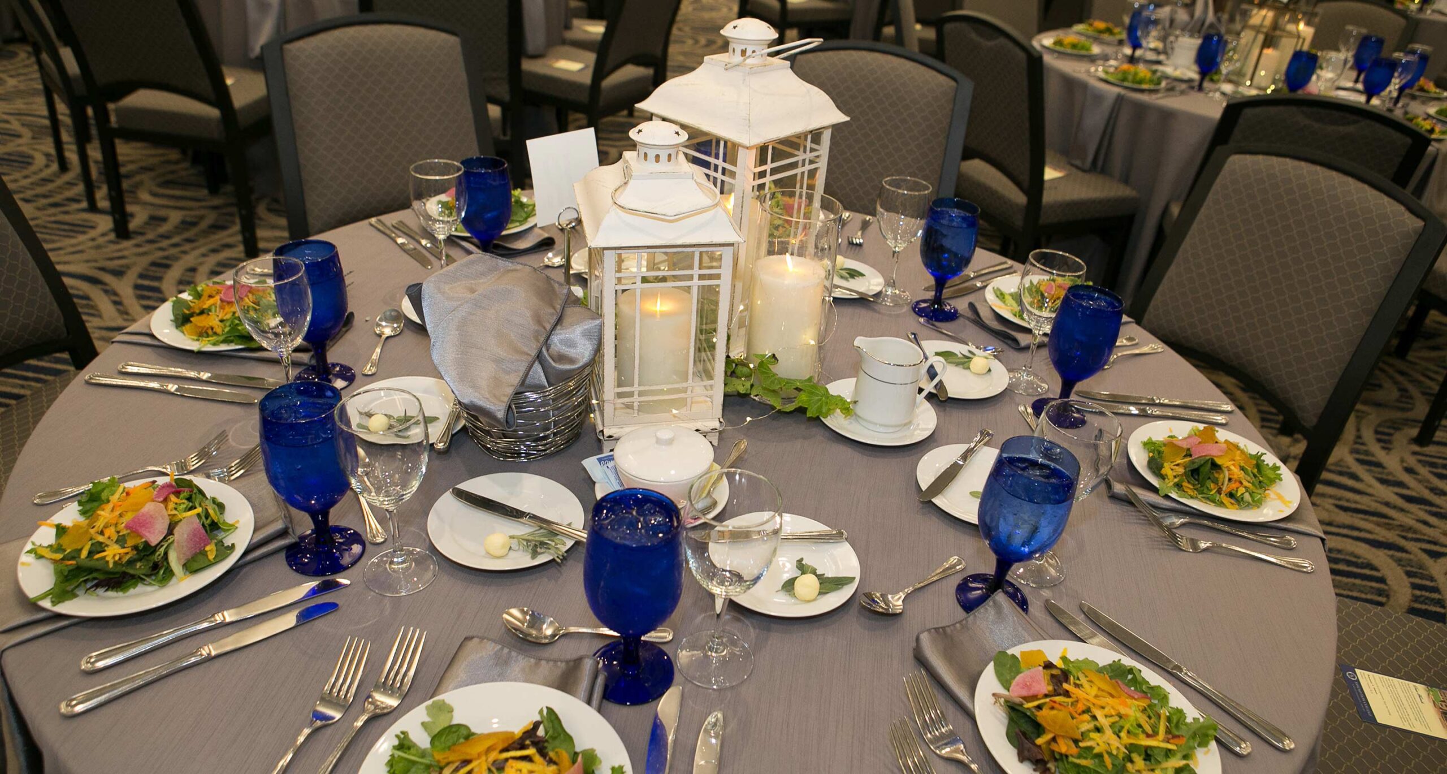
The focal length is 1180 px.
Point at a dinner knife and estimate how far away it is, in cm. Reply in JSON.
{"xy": [194, 657], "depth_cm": 94.6}
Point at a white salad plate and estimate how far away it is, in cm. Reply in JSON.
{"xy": [141, 595], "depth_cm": 98.6}
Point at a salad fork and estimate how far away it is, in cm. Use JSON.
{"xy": [165, 467], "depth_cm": 114.7}
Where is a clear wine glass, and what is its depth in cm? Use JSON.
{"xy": [386, 476], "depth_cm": 102.2}
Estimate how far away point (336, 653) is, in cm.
97.3
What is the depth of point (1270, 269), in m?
1.688
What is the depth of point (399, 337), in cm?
141.4
